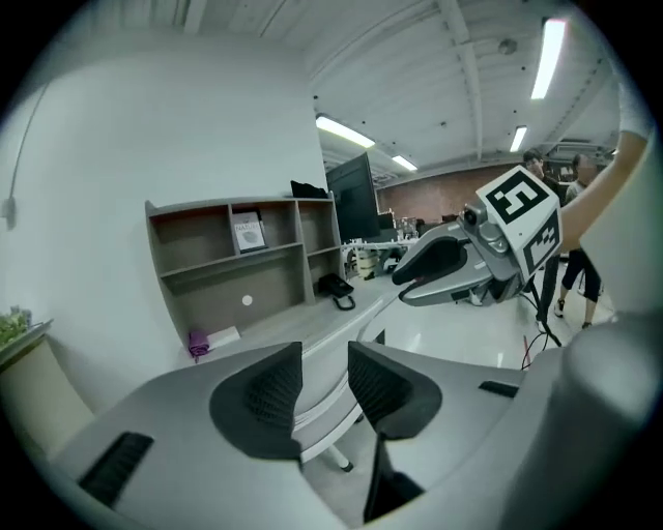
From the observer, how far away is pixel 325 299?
0.874 metres

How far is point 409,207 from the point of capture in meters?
4.951

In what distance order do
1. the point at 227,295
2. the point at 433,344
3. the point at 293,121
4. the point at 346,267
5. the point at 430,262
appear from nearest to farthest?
the point at 430,262 → the point at 227,295 → the point at 293,121 → the point at 433,344 → the point at 346,267

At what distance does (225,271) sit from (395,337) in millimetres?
1549

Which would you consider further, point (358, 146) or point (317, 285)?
point (358, 146)

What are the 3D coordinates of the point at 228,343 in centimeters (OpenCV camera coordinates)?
(-42.5, 32.8, 55.0)

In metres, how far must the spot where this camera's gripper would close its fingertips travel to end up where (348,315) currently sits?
0.598

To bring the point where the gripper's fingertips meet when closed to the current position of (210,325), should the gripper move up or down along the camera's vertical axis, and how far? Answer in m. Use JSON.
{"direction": "down", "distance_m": 0.224}

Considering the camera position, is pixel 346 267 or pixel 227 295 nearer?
pixel 227 295

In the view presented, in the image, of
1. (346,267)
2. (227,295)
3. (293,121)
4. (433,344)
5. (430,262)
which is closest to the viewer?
(430,262)

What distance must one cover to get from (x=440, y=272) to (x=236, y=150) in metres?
0.936

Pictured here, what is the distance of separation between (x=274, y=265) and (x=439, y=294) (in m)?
0.761

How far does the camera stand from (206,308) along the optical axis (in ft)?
1.902

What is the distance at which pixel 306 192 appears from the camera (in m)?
0.813

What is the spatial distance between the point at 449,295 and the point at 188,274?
2.644 ft

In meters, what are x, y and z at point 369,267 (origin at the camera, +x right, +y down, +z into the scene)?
(0.887, 0.049, 3.421)

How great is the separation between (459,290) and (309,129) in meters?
1.231

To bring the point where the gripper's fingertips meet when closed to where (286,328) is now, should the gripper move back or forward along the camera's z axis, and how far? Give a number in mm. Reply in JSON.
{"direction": "forward", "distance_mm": 526}

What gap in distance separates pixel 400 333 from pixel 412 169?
4.279 m

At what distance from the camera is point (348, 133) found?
5.847ft

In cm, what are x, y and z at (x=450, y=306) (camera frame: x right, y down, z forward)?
(154.7, 53.5, 168.1)

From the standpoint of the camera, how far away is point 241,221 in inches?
25.56

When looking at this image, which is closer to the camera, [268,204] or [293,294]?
[268,204]

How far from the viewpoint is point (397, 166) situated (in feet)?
13.411

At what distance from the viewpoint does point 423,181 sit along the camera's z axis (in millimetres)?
4410

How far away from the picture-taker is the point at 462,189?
3.689 m

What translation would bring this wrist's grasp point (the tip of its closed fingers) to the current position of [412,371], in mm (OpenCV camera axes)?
(31, -4, -51)
